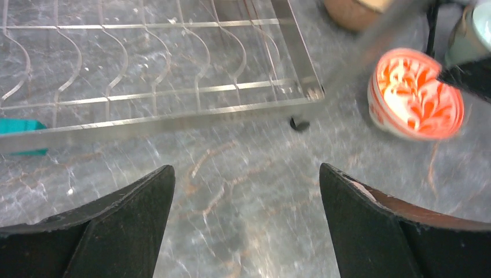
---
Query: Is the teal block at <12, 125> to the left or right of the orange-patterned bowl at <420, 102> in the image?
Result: left
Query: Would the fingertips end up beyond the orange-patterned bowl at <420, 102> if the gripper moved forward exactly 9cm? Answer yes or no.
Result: no
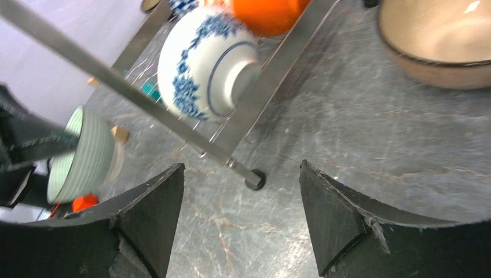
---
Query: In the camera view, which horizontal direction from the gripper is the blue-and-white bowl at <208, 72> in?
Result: left
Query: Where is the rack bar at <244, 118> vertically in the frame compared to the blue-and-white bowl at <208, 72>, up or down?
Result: down
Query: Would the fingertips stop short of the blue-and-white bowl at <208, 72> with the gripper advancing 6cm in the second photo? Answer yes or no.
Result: yes
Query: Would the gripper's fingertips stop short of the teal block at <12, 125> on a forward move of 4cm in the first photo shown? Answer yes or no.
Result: yes
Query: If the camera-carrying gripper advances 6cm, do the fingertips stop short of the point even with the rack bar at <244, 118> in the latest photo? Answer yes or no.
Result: yes
